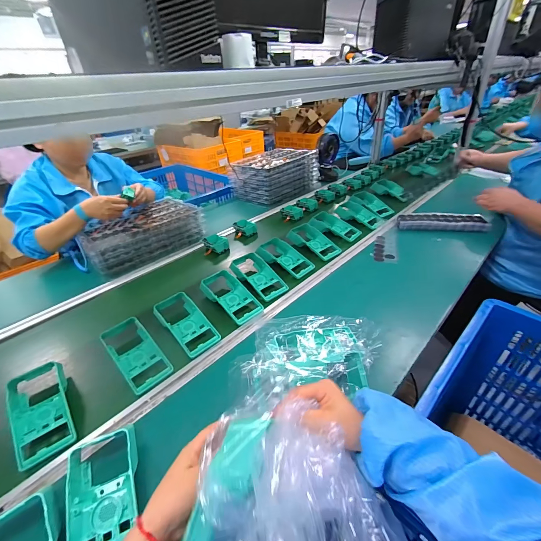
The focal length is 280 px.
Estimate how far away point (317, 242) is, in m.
0.92
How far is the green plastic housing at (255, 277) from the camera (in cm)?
79.5
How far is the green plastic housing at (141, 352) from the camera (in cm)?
60.0
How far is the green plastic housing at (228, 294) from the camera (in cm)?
72.6
